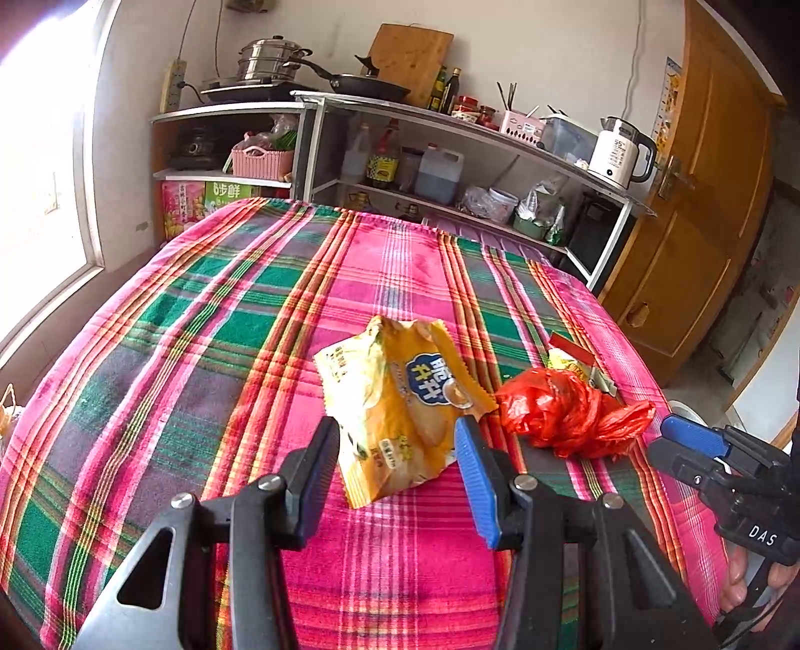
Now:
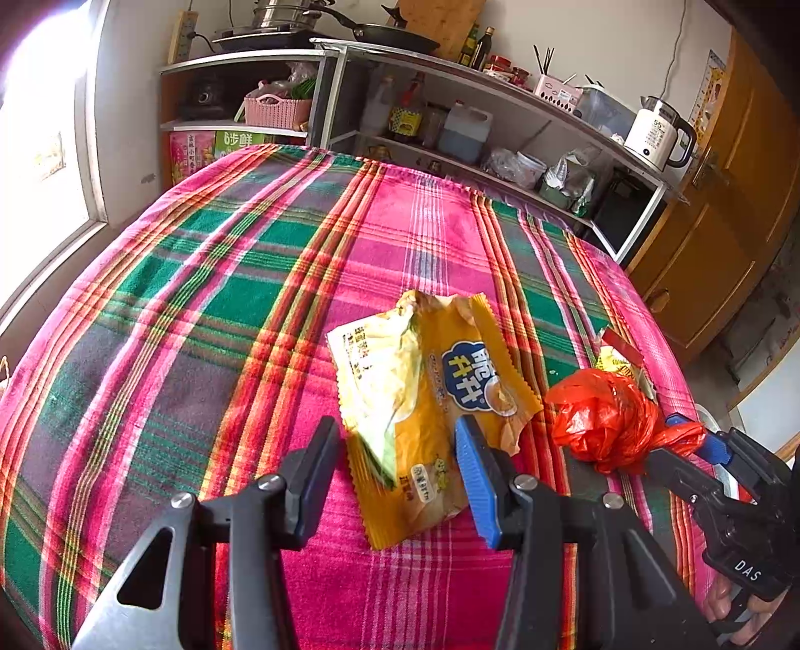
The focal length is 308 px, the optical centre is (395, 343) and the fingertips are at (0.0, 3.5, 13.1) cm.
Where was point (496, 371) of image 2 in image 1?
[452, 374]
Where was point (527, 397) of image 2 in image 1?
[480, 394]
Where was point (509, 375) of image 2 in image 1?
[464, 377]
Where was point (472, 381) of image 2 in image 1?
[432, 383]
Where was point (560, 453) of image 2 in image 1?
[514, 439]
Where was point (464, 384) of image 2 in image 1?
[425, 385]
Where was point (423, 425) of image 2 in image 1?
[387, 410]
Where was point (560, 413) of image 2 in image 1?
[503, 404]
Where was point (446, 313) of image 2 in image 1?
[407, 333]
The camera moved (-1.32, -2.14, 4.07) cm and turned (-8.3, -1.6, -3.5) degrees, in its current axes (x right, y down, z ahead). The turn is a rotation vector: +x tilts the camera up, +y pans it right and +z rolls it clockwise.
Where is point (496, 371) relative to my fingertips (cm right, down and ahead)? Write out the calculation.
Match in image 1: (452, 374)
Lens distortion: too large to triangulate
Depth by eye ≈ 15.1 cm
Right of the camera ≈ 5.1 cm
Down from the camera ≈ 1.4 cm
Offset = (right, down, depth) − fingertips = (5.1, 1.4, 15.1) − (0.0, 3.5, 13.1) = (5.1, -2.1, 2.0) cm
Is that point where the fingertips would close? no
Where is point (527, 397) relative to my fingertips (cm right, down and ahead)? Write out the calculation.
Match in image 1: (480, 394)
Lens distortion: too large to triangulate
Depth by eye ≈ 15.5 cm
Right of the camera ≈ 7.1 cm
Down from the camera ≈ 2.9 cm
Offset = (right, down, depth) − fingertips = (7.1, 2.9, 15.5) − (0.0, 3.5, 13.1) = (7.1, -0.6, 2.4) cm
Is that point where the fingertips would close? no
